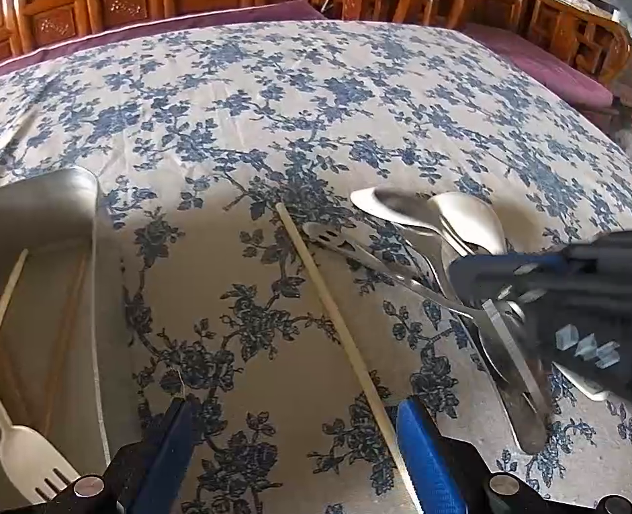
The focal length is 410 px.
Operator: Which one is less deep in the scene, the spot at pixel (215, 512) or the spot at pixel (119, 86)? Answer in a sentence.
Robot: The spot at pixel (215, 512) is closest.
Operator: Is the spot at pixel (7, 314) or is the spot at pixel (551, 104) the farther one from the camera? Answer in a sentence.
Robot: The spot at pixel (551, 104) is further away.
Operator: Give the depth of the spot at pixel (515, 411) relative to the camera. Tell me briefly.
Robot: Depth: 7.0 inches.
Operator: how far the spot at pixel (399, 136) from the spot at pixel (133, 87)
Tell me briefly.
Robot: About 11.1 inches apart.
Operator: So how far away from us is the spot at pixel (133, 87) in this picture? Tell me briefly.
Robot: Estimated at 15.4 inches.
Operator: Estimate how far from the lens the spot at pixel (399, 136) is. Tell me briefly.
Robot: Depth: 13.6 inches.
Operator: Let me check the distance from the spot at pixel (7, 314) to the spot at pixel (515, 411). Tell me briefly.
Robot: About 11.0 inches apart.
